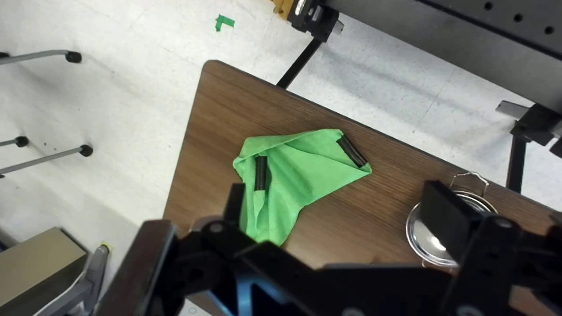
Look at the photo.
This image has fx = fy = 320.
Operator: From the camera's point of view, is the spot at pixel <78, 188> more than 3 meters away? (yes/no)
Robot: no
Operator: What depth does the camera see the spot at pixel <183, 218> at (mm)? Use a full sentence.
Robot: The spot at pixel <183, 218> sits 576 millimeters from the camera.
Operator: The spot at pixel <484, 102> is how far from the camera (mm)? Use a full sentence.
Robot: The z-distance from the camera to the spot at pixel <484, 102> is 963 millimeters.
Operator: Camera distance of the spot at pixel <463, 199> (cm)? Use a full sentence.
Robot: The estimated depth of the spot at pixel <463, 199> from the camera is 38.0 centimeters.
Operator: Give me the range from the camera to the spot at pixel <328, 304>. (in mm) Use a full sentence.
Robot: In camera coordinates, the spot at pixel <328, 304> has a depth of 75 millimeters.
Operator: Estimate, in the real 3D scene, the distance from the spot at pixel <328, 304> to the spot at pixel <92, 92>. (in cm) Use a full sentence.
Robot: The distance from the spot at pixel <328, 304> to the spot at pixel <92, 92> is 170.9 centimeters.
